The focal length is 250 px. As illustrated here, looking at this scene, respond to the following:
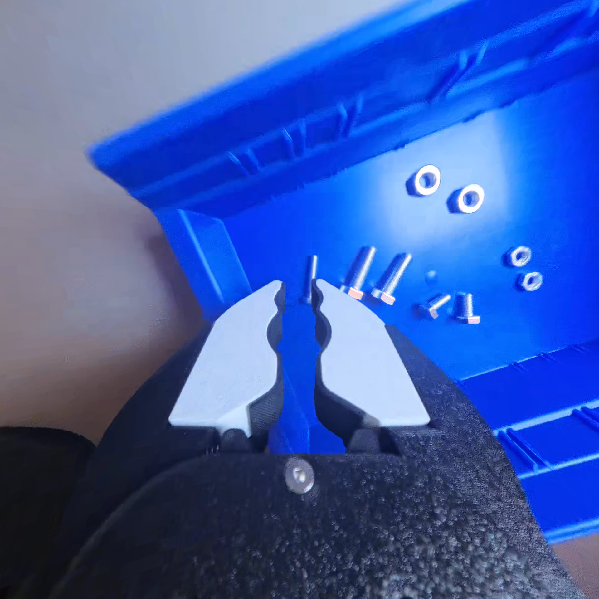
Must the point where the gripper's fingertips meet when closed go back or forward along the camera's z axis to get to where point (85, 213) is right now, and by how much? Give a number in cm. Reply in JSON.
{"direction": "forward", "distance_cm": 3.6}

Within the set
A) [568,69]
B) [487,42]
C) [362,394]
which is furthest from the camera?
[568,69]

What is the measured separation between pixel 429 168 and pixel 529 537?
0.584 feet

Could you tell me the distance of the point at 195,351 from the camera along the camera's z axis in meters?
0.08

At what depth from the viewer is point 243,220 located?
0.18 metres

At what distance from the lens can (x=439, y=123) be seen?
0.490ft

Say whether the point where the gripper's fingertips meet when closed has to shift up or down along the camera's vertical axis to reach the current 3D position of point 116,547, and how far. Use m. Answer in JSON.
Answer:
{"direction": "down", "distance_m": 0.048}

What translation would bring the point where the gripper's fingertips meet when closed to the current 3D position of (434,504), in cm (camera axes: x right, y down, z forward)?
(2.5, 4.5, -9.9)

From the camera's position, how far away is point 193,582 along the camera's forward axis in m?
0.04

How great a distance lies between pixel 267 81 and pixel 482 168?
16.5cm

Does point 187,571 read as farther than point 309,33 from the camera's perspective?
No

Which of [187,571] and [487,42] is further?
[487,42]

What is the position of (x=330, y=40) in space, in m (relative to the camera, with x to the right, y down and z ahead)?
(0.009, -0.073, 0.071)

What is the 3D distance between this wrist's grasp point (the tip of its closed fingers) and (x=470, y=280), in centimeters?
13.6

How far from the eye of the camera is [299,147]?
0.12 meters

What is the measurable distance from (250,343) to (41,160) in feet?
0.69

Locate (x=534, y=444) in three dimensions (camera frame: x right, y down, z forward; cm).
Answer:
(13.9, 8.6, 14.9)

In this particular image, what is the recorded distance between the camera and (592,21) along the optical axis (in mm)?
101

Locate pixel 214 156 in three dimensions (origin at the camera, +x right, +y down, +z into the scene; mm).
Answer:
(-33, -56, 99)

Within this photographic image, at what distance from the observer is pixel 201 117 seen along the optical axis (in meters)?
0.08

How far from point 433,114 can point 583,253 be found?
159 mm

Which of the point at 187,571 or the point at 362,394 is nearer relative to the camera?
the point at 187,571

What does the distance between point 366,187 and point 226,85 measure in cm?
12.1

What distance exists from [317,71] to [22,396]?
1.047 ft

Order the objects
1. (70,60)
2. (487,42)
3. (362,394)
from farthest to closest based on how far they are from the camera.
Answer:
1. (70,60)
2. (487,42)
3. (362,394)

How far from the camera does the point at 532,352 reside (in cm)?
20.3

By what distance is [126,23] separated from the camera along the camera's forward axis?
5.99 inches
